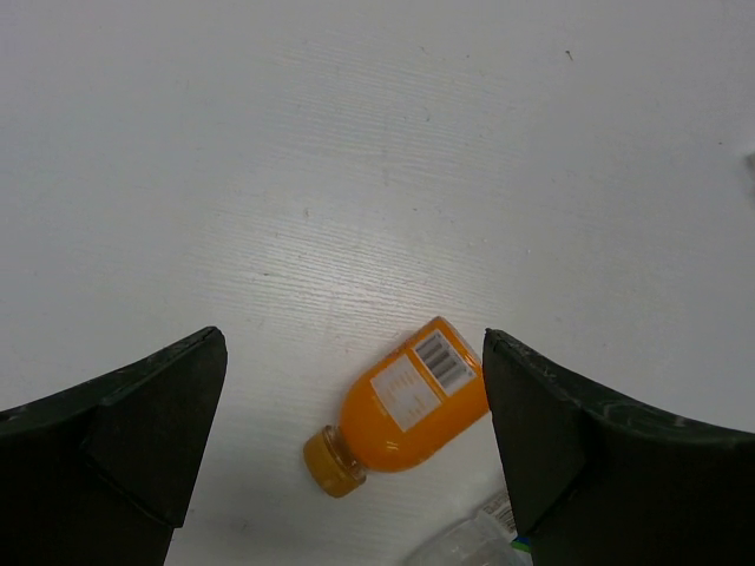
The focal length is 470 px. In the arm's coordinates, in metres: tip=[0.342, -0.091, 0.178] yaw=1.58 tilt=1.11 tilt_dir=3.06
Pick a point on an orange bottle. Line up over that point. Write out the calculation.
Orange bottle: pixel (422, 394)
Going straight down, the gripper lands at: (316, 364)
Gap right in the image: about 0.055 m
Gap up in the image: about -0.019 m
Image right, in the arm's axes = (cos(yaw), sin(yaw)) = (cos(1.58), sin(1.58)) = (-0.009, 1.000)
Image up, in the arm's axes = (-sin(yaw), cos(yaw)) = (-1.000, -0.009)
Move = gap right * image right + gap up * image up = 0.055 * (-0.009, 1.000) + (-0.019) * (-1.000, -0.009) = (0.019, 0.055) m
Target = tip + move = (0.342, -0.091) + (0.019, 0.055) = (0.361, -0.036) m
Length of the move = sqrt(0.019^2 + 0.055^2) = 0.058 m
Lined up to begin with (within 0.02 m)? 0.058 >= 0.02, so no
